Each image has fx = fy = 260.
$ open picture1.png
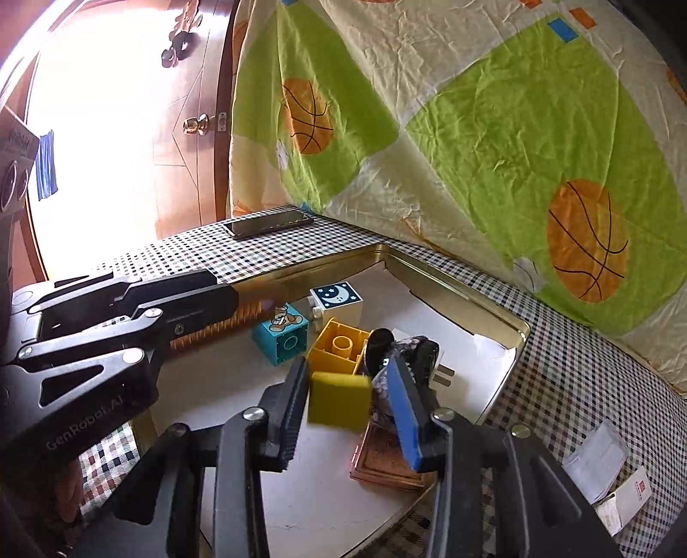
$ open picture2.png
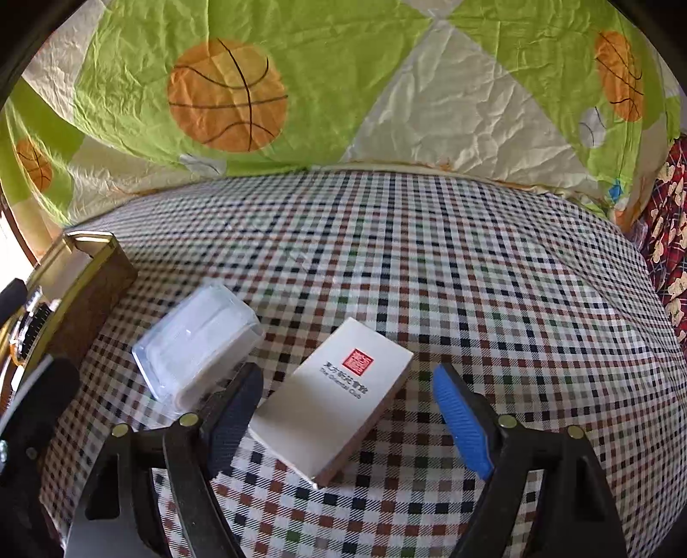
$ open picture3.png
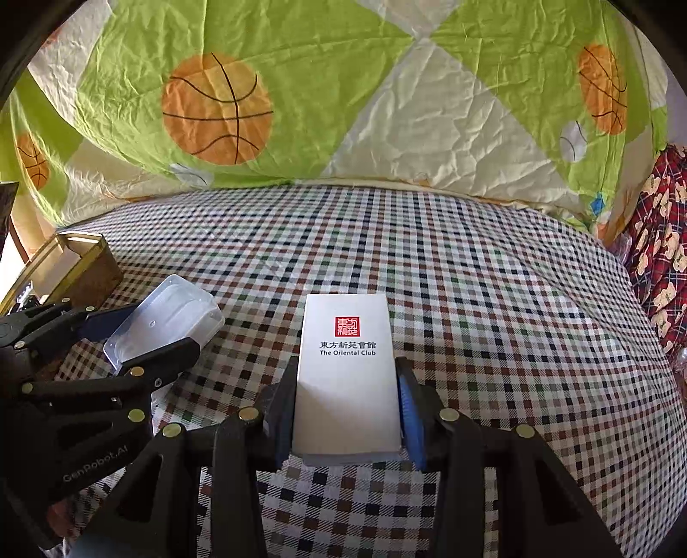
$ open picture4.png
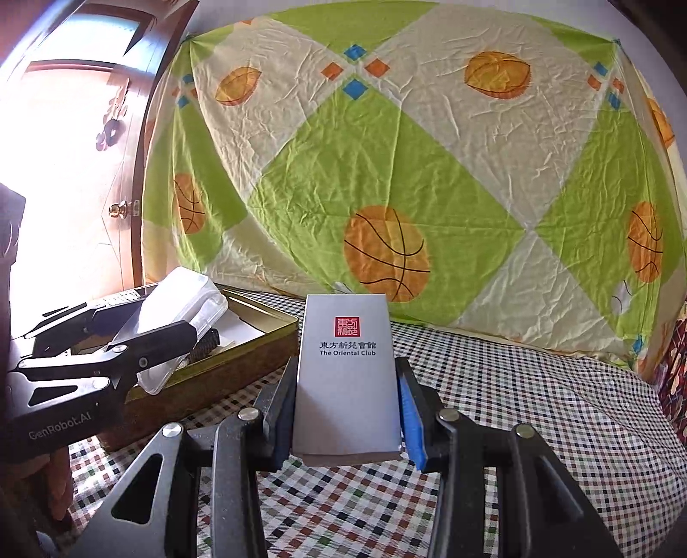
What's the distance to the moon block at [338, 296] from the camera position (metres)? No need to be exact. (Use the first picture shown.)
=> 0.22 metres.
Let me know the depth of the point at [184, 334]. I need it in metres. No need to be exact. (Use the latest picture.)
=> 0.12 metres.
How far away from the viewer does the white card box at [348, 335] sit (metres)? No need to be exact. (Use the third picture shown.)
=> 0.11 metres.
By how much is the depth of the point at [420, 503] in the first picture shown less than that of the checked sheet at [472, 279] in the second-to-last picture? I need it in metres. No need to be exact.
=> 0.09 metres.
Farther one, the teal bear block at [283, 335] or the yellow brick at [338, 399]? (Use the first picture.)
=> The teal bear block.
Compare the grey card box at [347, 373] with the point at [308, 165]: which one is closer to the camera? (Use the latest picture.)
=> The grey card box at [347, 373].
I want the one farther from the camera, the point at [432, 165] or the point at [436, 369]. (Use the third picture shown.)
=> The point at [432, 165].
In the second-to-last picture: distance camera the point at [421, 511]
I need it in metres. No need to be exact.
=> 0.09 metres.
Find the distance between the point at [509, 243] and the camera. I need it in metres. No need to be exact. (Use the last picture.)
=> 0.36 metres.
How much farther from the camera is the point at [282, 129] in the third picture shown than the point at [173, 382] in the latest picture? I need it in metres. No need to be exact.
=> 0.07 metres.
